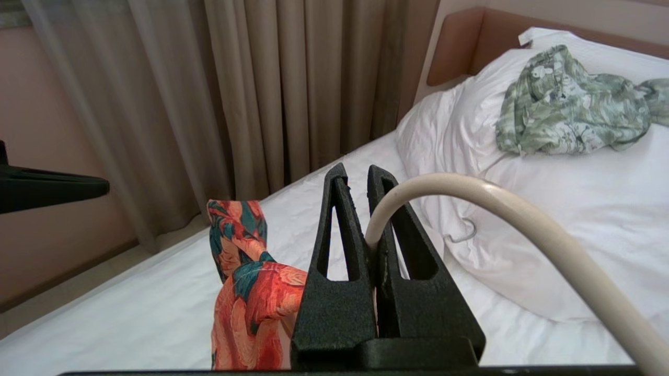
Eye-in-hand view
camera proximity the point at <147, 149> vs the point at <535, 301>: the point at <535, 301>
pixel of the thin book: not in this picture
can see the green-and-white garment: YES
